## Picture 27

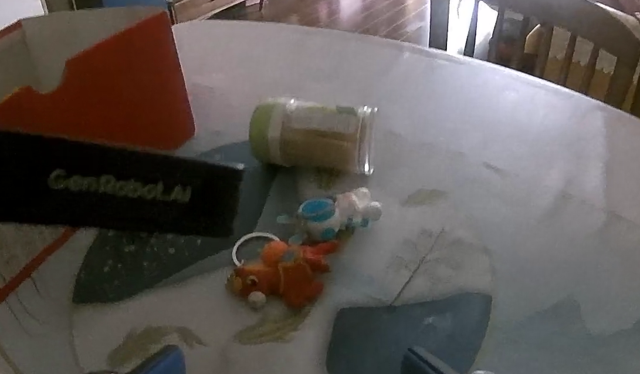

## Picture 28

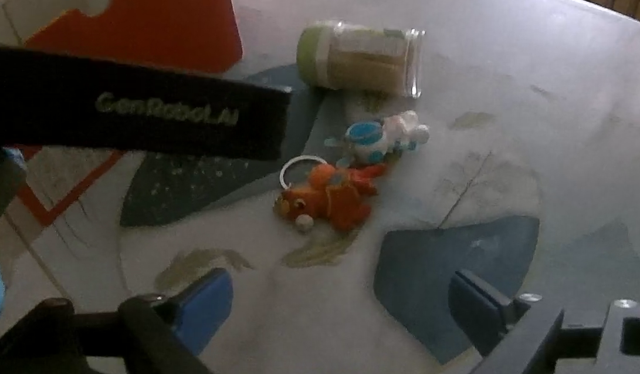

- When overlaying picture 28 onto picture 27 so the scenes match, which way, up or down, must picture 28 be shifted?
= down
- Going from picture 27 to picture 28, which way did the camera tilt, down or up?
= down
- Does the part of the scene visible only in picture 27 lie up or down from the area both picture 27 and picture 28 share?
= up
